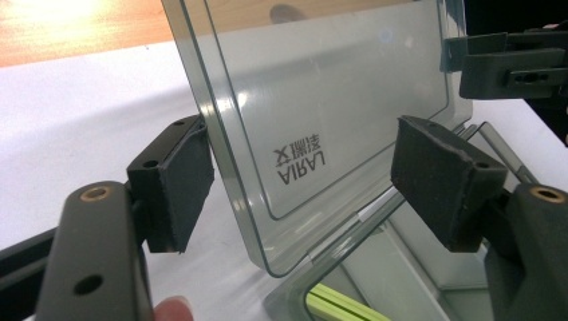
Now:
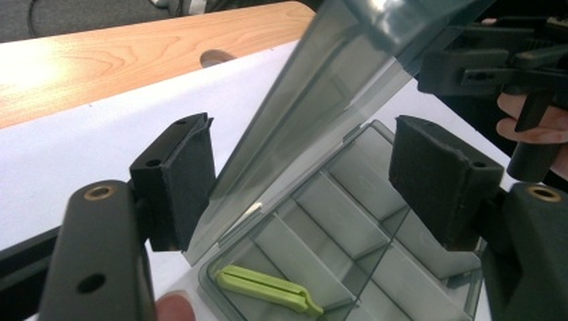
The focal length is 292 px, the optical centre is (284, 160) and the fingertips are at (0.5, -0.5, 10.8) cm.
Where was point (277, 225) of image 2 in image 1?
[381, 242]
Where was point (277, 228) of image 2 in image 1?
[379, 245]
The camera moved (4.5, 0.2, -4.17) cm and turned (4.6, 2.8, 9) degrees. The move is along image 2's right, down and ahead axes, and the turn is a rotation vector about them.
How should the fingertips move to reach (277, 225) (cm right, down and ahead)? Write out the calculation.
Same point in image 1: (381, 242)
Lens distortion: small
With the camera's turn undone = (381, 242) rotated by (-4.6, -2.8, -9) degrees = (381, 251)
Parallax in x = 381 - 277 = 104 px
Pixels from centre = 381 - 284 = 97 px
Depth = (focal length * move right - pixels from centre * move ahead) / parallax = (292 * 4.5 - 97 * (-4.17)) / 104 = (1314 - (-404.49)) / 104 = 1718.49 / 104 = 16.5 cm
Right of the camera = (x - centre x) * depth / focal length = (277 - 284) * 16.5 / 292 = -0.4 cm
Down from the camera = (y - centre y) * depth / focal length = (225 - 160) * 16.5 / 292 = 3.7 cm
Offset = (right, down, depth) - fingertips = (-0.4, 3.7, 16.5) - (0.5, -0.5, 10.8) = (-0.9, 4.2, 5.7) cm
Between the fingers? no
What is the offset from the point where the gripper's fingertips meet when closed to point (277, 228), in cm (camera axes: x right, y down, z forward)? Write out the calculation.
Same point in image 1: (379, 245)
Lens distortion: small
With the camera's turn undone = (379, 245) rotated by (-4.6, -2.8, -9) degrees = (380, 254)
Parallax in x = 380 - 277 = 103 px
Pixels from centre = 380 - 284 = 96 px
Depth = (focal length * move right - pixels from centre * move ahead) / parallax = (292 * 4.5 - 96 * (-4.17)) / 103 = (1314 - (-400.32)) / 103 = 1714.32 / 103 = 16.6 cm
Right of the camera = (x - centre x) * depth / focal length = (277 - 284) * 16.6 / 292 = -0.4 cm
Down from the camera = (y - centre y) * depth / focal length = (228 - 160) * 16.6 / 292 = 3.9 cm
Offset = (right, down, depth) - fingertips = (-0.4, 3.9, 16.6) - (0.5, -0.5, 10.8) = (-0.9, 4.4, 5.8) cm
Between the fingers? no
